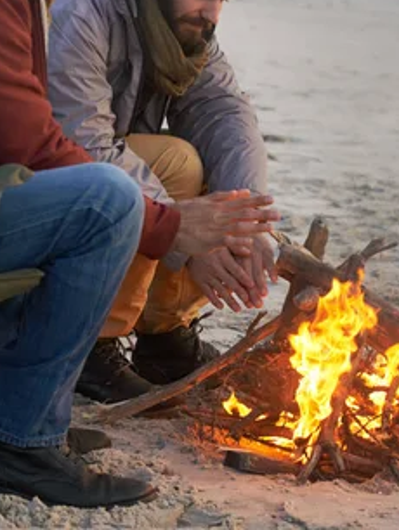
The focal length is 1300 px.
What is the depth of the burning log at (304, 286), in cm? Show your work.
Endpoints: (311, 221), (286, 338)
Physical size ≈ 35.3 cm
Size in the image = √((311 − 286)² + (338 − 221)²) = 120 px
Distance = focal length × physical size / size in the image = 1300 × 35.3 / 120 = 382.4 cm
